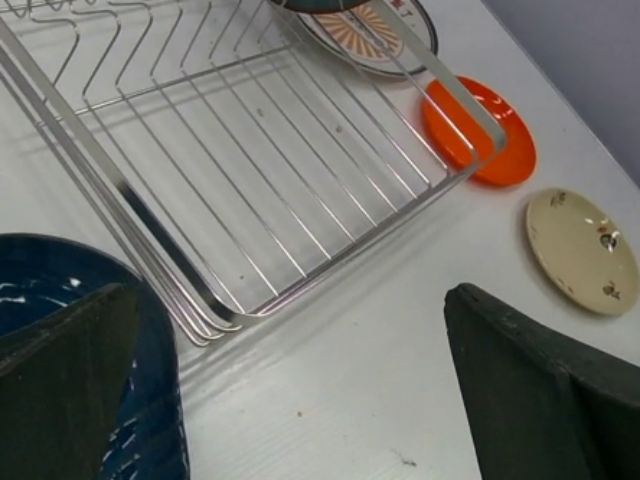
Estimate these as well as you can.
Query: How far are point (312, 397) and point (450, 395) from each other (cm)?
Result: I'd say 12.1cm.
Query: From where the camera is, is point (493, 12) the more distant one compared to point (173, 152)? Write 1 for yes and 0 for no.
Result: 1
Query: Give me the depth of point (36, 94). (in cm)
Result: 41.2cm from the camera.
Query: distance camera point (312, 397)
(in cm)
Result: 39.9cm, roughly.
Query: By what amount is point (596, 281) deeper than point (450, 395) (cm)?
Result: Point (596, 281) sits 14.4cm further back.
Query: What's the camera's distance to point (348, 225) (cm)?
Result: About 49.0cm from the camera.
